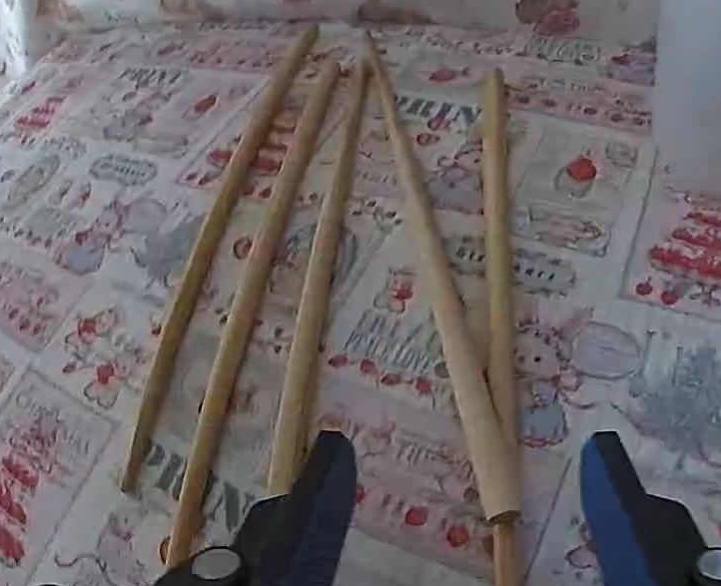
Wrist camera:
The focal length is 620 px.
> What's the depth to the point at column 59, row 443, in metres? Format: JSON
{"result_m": 0.176}
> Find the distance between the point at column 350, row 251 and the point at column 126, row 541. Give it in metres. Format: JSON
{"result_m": 0.113}
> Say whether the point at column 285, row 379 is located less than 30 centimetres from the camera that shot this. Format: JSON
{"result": true}
